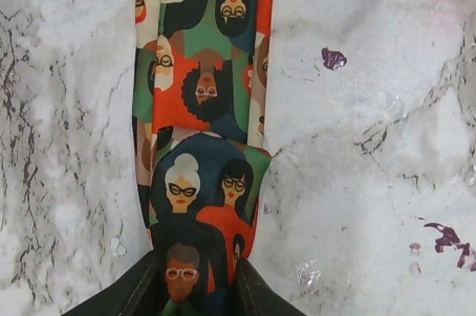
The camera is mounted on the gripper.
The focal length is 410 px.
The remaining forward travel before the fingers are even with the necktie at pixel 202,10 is 6.2 cm.
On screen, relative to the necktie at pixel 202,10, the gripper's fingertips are lower.
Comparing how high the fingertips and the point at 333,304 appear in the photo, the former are higher.
